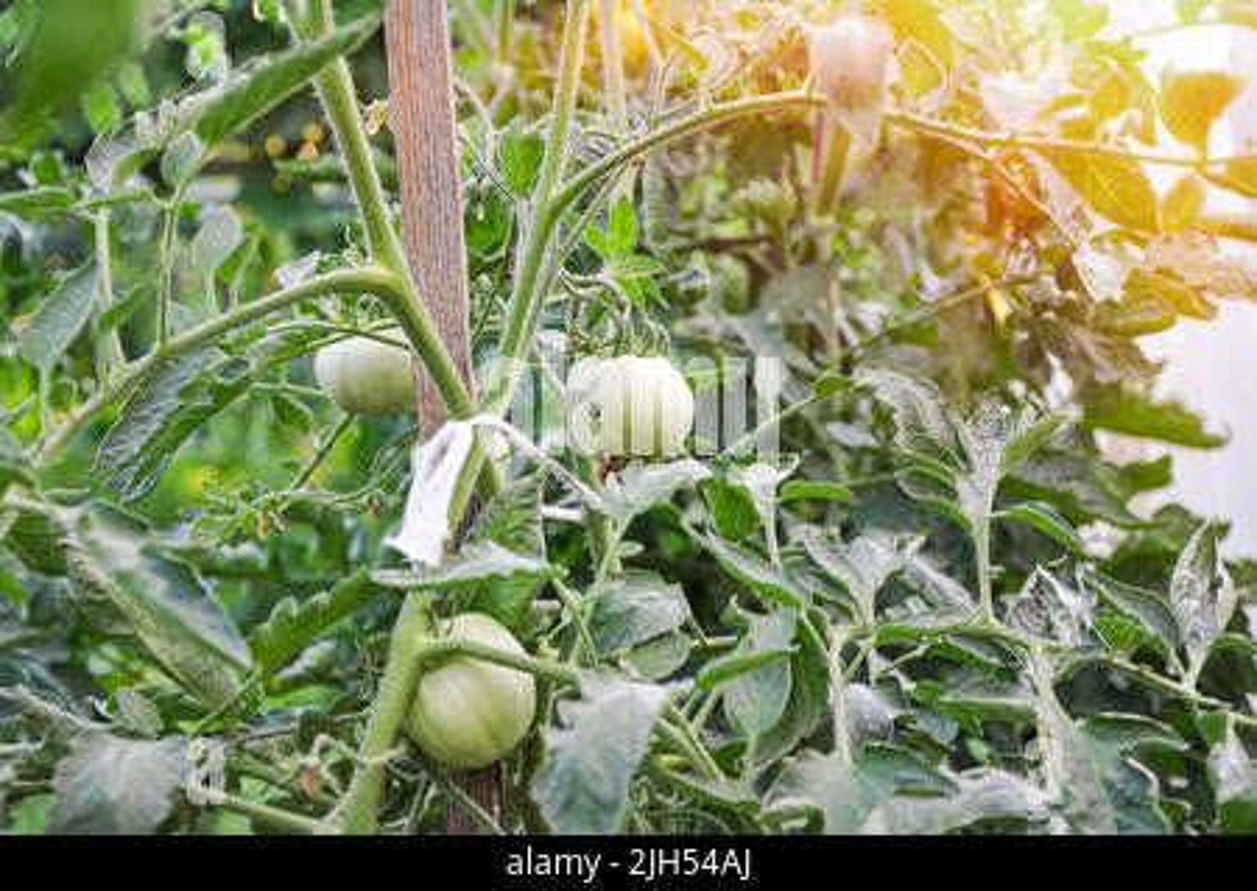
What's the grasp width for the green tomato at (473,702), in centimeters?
Roughly 5.8 cm
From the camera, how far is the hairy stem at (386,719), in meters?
Roughly 1.108 m
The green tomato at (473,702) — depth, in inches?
Roughly 43.3 in
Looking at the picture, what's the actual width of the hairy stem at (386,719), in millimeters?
Roughly 16 mm
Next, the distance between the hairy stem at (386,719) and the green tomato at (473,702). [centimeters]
Roughly 4.4 cm
